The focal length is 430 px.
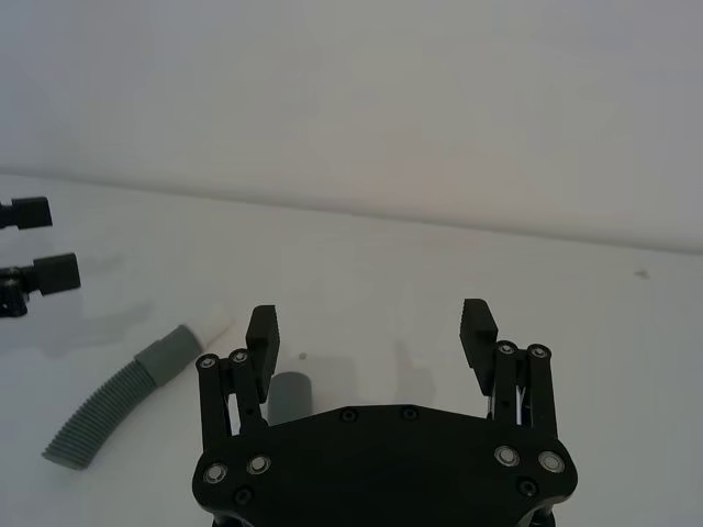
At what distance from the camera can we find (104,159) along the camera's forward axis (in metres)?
0.485

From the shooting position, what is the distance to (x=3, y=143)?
50.1cm

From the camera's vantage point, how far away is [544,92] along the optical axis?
1.086 feet

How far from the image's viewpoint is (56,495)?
9.32 inches

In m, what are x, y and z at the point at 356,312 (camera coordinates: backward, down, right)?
(-0.332, 0.037, 0.002)

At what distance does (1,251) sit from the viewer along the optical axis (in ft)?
1.280

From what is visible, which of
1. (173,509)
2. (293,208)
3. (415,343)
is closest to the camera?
(173,509)

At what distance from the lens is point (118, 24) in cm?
37.7

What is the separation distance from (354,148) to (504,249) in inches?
6.45

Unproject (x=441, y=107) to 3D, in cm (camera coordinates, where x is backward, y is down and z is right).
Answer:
(-35.4, -12.9, 7.2)

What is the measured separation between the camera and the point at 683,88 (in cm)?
31.0

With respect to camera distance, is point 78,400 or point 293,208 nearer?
point 78,400

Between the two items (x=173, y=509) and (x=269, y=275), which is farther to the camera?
(x=269, y=275)

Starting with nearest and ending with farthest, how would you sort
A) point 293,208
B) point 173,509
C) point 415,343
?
point 173,509, point 415,343, point 293,208

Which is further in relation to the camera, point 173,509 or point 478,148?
point 478,148

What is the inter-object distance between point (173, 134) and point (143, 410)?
28.7 cm

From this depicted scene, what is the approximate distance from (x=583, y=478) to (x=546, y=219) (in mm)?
244

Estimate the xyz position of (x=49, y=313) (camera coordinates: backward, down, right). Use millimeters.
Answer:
(-332, 39, -236)

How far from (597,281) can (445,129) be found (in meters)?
0.178

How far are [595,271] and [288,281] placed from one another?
0.256 m

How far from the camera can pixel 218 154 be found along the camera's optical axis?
0.441m

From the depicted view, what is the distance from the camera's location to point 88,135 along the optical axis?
0.467m

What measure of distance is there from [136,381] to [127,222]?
0.674ft
